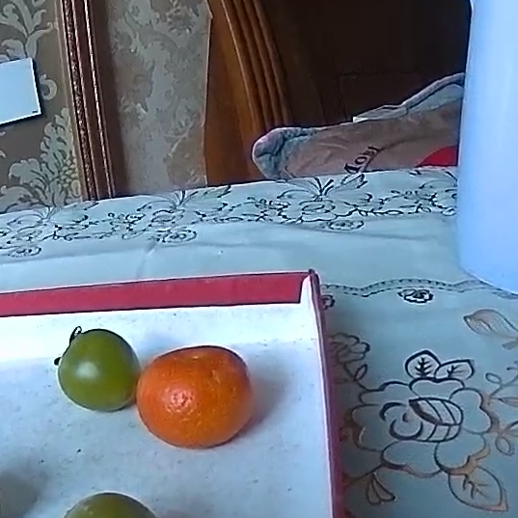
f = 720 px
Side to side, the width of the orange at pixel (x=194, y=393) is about 4.4 centimeters.
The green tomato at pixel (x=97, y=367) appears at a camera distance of 28.2 centimeters.
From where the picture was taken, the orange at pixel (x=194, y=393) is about 25.5 centimeters away.
